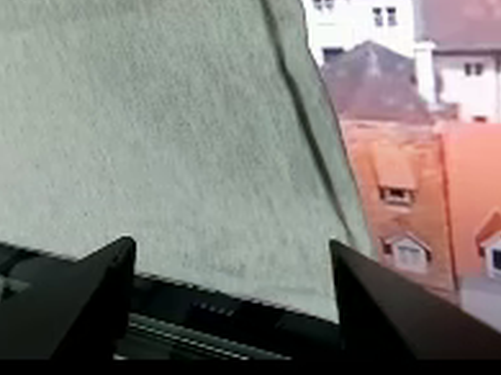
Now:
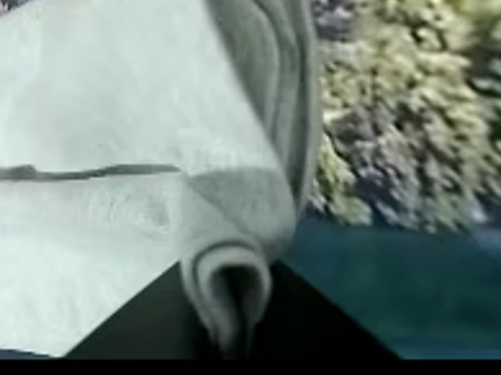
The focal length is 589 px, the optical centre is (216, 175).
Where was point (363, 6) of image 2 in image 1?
out of view
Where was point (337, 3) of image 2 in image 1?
out of view
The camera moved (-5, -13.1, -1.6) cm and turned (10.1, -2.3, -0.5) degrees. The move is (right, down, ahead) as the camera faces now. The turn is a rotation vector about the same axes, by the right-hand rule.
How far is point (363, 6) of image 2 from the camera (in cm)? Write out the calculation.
In image 1: out of view, so can't triangulate
Depth by eye: about 19.3 cm
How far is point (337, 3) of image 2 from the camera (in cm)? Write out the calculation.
In image 1: out of view, so can't triangulate
Depth by eye: about 19.7 cm
